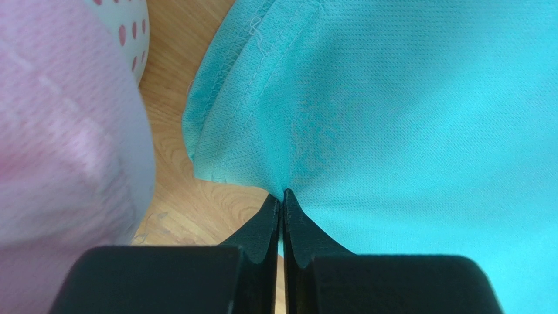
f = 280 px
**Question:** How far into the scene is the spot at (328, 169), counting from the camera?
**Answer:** 6.1 in

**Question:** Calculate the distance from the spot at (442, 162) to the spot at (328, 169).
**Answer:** 2.4 in

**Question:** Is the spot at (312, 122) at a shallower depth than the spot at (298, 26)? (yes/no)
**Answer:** no

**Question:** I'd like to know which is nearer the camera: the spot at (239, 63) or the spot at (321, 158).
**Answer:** the spot at (239, 63)

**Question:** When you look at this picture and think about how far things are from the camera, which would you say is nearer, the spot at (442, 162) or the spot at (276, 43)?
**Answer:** the spot at (276, 43)

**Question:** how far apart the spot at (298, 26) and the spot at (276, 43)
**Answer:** 0.5 in

